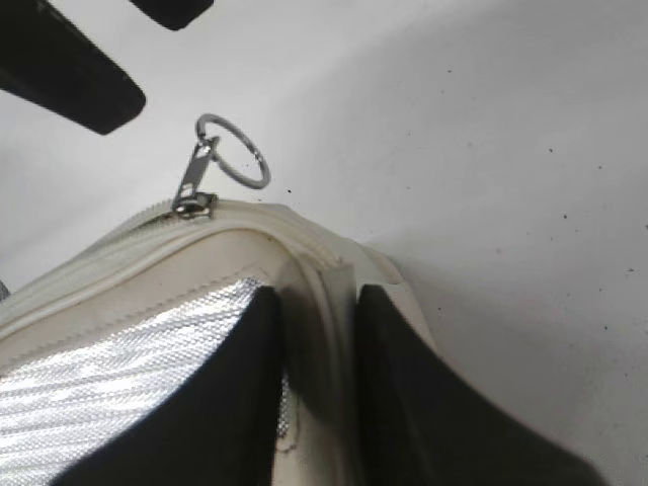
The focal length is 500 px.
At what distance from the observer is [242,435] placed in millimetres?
65

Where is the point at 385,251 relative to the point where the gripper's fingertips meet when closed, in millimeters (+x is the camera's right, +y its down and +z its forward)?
(30, -12, 119)

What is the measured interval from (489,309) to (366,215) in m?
0.072

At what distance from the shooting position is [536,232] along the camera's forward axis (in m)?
0.215

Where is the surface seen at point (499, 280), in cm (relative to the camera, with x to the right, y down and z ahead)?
(7.6, 2.5, 22.0)

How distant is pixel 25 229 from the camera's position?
34.2 centimetres

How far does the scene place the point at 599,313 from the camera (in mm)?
204

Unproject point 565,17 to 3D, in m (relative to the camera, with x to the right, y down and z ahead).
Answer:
(0.103, -0.089, 0.216)

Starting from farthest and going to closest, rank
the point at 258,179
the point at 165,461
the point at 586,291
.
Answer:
1. the point at 258,179
2. the point at 586,291
3. the point at 165,461

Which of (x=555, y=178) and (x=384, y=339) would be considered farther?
(x=555, y=178)

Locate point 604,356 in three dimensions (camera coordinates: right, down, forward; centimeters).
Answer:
(11.3, 5.3, 20.3)

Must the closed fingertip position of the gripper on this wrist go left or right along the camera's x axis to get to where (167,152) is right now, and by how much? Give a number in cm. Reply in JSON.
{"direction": "left", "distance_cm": 9.3}

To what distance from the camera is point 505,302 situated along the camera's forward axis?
218mm

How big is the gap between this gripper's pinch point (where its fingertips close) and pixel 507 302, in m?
0.126

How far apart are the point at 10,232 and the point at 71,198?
62 millimetres

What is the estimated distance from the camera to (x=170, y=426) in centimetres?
6.7

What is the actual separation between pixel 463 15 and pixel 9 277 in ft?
1.084

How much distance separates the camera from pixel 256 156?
27.0 cm

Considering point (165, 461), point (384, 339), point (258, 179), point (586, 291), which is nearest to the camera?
point (165, 461)

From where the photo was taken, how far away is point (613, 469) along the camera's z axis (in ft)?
0.654

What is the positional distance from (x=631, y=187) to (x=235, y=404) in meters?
0.193

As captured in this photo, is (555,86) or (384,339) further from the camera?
(555,86)

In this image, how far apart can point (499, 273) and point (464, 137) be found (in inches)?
2.52

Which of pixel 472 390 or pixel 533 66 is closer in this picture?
pixel 472 390

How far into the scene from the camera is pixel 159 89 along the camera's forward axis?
29.9 cm

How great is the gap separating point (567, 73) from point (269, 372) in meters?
0.191

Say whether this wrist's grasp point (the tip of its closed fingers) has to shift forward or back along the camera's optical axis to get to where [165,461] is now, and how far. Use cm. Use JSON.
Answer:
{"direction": "back", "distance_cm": 6.3}
